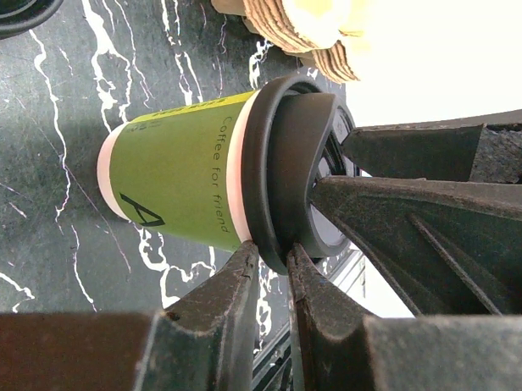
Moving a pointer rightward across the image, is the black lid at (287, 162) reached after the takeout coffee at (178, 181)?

yes

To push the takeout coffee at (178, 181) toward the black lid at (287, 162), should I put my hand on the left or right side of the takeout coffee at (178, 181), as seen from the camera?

left

